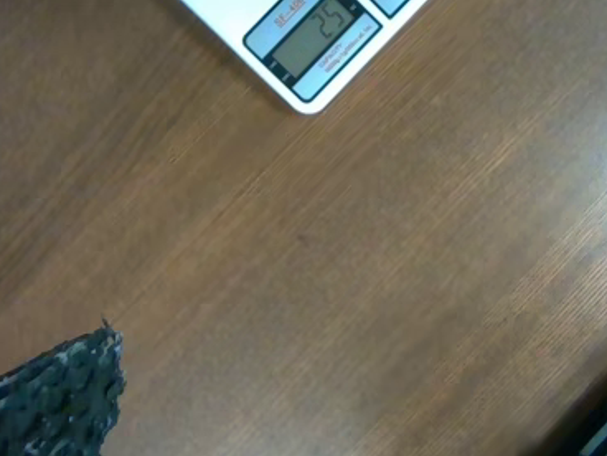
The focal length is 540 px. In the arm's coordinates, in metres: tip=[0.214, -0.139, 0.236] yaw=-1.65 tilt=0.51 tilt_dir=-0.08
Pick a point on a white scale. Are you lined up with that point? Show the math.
White scale: pixel (305, 12)
Going straight down, the gripper lands at: (377, 253)
Gap right in the picture ≈ -0.044 m
Gap up in the picture ≈ 0.146 m
Picture right, in the arm's axes = (cos(yaw), sin(yaw)) = (cos(-1.65), sin(-1.65)) = (-0.079, -0.997)
Picture up, in the arm's axes = (-sin(yaw), cos(yaw)) = (0.997, -0.079)
Move = gap right × picture right + gap up × picture up = -0.044 × (-0.079, -0.997) + 0.146 × (0.997, -0.079) = (0.149, 0.032) m
New position = tip + move = (0.214, -0.139) + (0.149, 0.032) = (0.363, -0.107) m
Length of the move = √(0.149² + 0.032²) = 0.152 m
Lined up (within 0.02 m)? 0.152 ≥ 0.02, so no
